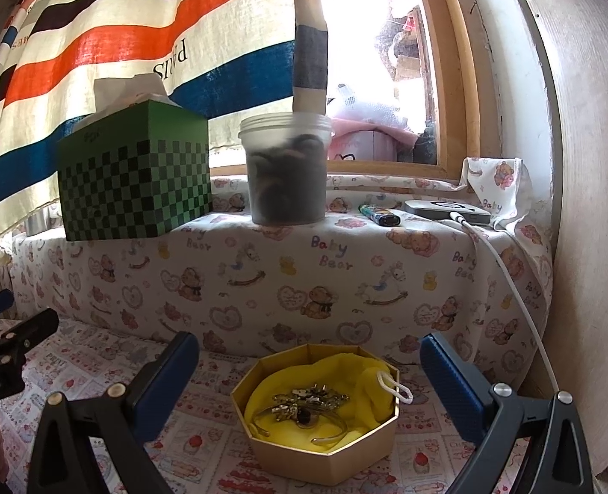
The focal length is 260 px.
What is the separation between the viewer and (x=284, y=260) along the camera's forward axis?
0.230 m

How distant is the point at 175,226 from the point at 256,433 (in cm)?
20.8

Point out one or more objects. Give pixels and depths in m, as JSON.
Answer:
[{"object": "octagonal gold box", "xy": [319, 414], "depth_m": 0.170}, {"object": "yellow pouch", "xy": [355, 380], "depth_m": 0.191}, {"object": "printed cloth", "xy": [235, 473], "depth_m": 0.126}, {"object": "pouch drawstring", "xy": [393, 386], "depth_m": 0.154}]

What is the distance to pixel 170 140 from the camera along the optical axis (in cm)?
22.4

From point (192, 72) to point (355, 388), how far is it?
1.276 ft

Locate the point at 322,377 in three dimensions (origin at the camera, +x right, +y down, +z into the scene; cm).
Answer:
(1.5, 11.0, 20.3)

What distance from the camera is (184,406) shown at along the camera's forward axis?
0.185 metres

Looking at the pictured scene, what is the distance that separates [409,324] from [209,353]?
216mm

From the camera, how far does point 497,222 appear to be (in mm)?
218

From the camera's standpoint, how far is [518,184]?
20.7 cm

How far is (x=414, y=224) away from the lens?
22.3 cm

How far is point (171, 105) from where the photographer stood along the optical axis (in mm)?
215

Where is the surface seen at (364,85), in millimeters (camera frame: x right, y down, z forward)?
(99, -272, 373)

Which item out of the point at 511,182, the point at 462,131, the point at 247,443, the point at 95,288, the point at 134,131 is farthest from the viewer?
the point at 462,131

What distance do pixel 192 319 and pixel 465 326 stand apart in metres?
0.286

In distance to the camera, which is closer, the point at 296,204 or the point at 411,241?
the point at 411,241

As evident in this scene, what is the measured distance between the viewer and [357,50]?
0.358 metres
